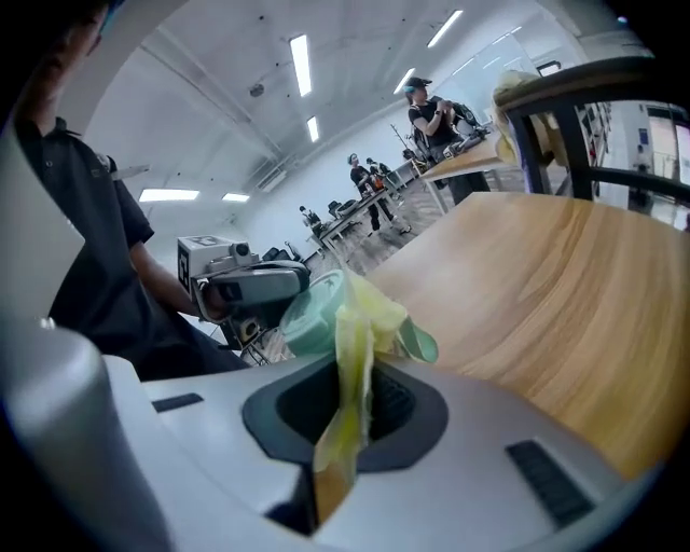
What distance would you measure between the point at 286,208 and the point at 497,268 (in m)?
5.257

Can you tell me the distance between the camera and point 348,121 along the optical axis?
371.4 cm

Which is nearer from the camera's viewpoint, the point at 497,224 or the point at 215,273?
the point at 215,273

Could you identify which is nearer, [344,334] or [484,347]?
[344,334]

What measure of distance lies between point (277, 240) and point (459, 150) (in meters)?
4.956

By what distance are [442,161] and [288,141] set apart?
14.848ft

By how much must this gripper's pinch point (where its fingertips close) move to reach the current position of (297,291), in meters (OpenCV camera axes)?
(-0.045, -0.034, 0.042)

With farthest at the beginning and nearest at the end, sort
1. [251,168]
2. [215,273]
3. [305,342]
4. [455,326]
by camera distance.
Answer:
[251,168]
[455,326]
[215,273]
[305,342]

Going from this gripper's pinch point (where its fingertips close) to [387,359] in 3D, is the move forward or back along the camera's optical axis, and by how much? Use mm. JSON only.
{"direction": "back", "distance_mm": 25}

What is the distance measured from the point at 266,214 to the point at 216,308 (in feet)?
17.472

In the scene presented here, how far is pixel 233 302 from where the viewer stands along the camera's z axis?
0.470 ft

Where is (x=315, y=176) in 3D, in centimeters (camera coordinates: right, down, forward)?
(-109.5, -285.2, 441.0)

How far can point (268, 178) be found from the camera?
4140mm

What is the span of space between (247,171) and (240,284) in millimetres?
5297

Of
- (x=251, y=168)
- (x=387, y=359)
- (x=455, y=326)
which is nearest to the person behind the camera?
(x=387, y=359)

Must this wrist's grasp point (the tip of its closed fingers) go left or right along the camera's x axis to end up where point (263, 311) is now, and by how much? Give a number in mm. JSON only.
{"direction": "left", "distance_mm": 105}

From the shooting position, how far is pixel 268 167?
13.091 ft

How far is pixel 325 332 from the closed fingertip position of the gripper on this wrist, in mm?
16

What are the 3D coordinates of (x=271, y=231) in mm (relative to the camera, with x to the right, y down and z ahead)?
(-2507, -1242, 4666)

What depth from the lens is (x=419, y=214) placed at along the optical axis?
2.672 metres

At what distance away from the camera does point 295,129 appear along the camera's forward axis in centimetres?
344.8

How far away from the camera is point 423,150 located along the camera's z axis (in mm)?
1308

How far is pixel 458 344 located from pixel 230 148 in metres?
4.529

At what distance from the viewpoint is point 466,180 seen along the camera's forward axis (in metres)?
1.197

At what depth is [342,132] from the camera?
3.950m

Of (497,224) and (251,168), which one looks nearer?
(497,224)

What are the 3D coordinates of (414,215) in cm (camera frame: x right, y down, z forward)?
(115.2, -103.2, 279.1)
